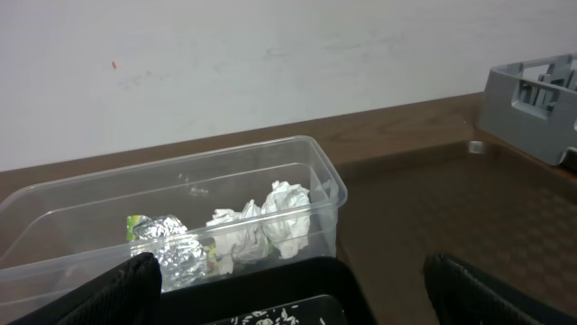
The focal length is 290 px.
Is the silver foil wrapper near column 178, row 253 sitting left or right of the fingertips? left
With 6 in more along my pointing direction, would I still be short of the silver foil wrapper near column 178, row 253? no
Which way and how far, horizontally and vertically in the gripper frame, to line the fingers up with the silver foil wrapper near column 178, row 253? left: 3.4 in, then down: 3.6 in
